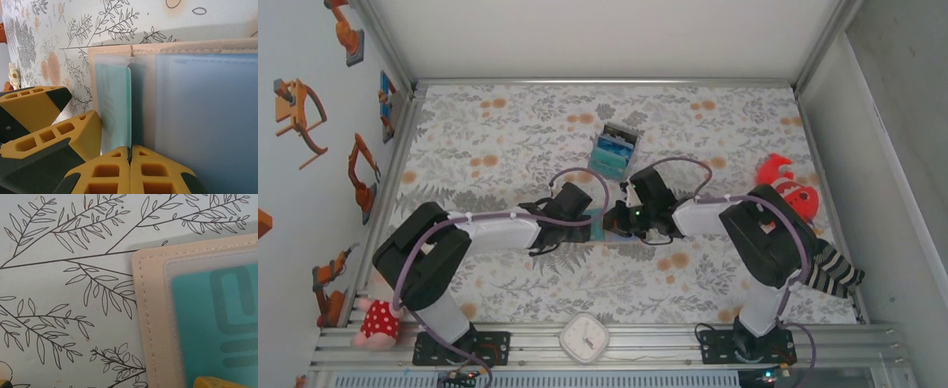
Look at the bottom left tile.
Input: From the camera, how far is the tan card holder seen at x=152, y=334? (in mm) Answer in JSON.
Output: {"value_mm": 102}
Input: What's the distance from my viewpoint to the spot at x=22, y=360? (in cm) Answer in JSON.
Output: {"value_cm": 9.3}
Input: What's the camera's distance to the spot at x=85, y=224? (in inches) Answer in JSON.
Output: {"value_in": 4.0}
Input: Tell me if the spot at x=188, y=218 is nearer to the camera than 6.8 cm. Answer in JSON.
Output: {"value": false}
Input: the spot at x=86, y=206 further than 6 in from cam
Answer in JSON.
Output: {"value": false}
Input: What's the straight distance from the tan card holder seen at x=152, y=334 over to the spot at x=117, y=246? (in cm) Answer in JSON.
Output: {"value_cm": 3.7}
